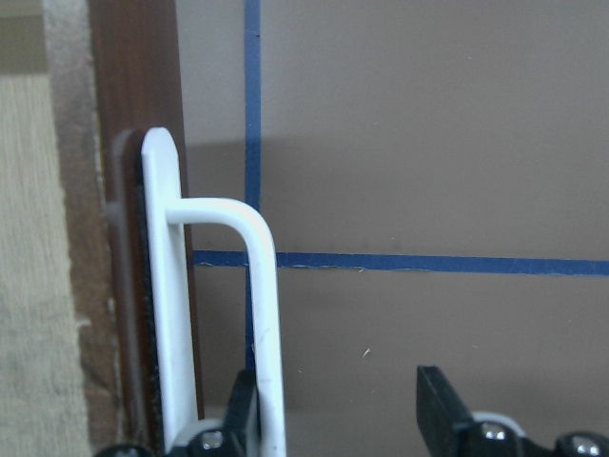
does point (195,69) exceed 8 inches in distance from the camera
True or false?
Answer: True
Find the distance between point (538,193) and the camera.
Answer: Approximately 10.6 inches.
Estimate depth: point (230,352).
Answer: 11.4 inches or so.
